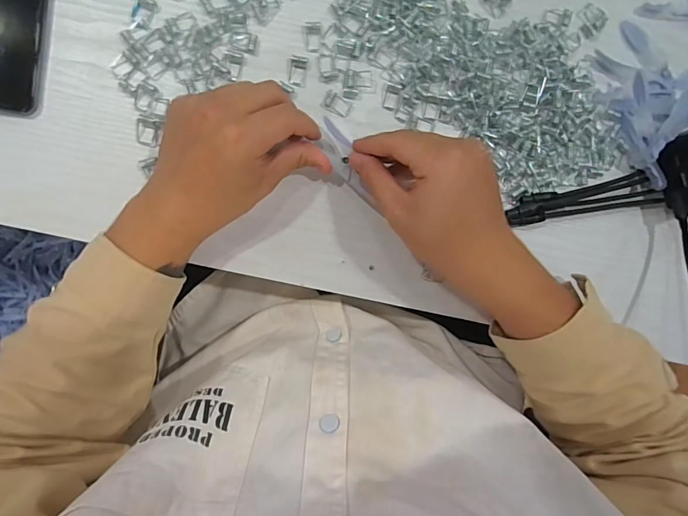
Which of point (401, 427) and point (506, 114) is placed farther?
point (506, 114)

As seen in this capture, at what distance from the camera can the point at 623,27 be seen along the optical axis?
0.379 meters

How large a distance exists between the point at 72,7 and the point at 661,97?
0.517 metres

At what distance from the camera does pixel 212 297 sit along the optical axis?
1.471 feet

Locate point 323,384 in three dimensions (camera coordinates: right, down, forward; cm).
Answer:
(-1.7, 10.5, 34.8)

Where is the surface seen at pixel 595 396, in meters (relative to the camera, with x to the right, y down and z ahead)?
(0.194, 0.107, 0.318)

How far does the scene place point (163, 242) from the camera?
313 mm

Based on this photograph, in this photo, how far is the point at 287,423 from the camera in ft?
1.100

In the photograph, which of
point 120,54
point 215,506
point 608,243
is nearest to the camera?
point 215,506

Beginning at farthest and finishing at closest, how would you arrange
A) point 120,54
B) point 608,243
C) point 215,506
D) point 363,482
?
point 608,243
point 120,54
point 363,482
point 215,506

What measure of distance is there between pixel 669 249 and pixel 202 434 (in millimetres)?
446

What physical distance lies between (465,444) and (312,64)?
1.119 feet

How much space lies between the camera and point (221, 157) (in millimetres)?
286

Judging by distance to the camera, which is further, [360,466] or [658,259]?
[658,259]

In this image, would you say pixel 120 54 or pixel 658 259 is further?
pixel 658 259

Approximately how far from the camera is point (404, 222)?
1.007 ft

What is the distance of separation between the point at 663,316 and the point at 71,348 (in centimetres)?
52.3

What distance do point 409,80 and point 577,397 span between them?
297 millimetres

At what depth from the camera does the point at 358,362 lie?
374 mm

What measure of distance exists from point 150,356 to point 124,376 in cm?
2.5

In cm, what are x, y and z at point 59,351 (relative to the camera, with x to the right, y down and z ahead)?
(-20.8, 6.9, 31.3)

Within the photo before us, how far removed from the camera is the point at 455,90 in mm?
365

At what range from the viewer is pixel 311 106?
36.4cm
